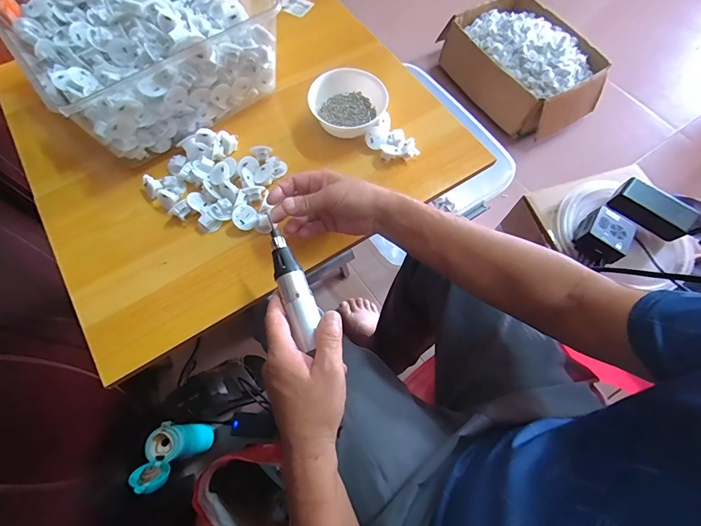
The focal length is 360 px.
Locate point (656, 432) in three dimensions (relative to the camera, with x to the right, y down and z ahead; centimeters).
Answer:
(21.6, 12.0, 26.1)

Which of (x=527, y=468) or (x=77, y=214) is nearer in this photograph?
(x=527, y=468)

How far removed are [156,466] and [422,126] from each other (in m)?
0.723

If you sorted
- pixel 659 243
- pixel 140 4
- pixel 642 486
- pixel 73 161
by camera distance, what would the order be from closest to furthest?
pixel 642 486 → pixel 140 4 → pixel 73 161 → pixel 659 243

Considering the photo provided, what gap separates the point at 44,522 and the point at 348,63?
766 millimetres

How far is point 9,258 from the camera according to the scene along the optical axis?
2.055 ft

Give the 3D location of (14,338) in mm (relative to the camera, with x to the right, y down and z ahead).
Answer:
(-497, 112, 529)

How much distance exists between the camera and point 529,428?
0.410 metres

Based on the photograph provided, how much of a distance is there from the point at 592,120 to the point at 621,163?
189 mm

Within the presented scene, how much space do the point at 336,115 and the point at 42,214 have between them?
432 mm

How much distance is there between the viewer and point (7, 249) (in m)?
0.634

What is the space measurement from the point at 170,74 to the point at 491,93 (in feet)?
3.221

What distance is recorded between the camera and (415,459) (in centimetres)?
45.5

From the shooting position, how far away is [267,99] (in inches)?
22.79

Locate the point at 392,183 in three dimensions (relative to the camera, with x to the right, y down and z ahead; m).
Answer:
(0.062, -0.119, 0.543)

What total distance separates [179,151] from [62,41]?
21.8cm

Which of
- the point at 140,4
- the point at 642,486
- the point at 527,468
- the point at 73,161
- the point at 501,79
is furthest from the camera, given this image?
the point at 501,79

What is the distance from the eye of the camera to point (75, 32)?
467mm

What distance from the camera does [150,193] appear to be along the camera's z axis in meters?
0.495

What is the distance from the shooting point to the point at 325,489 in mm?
289

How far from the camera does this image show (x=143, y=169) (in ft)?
1.705

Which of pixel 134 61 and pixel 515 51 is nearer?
pixel 134 61

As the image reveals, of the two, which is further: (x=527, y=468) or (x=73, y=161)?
(x=73, y=161)
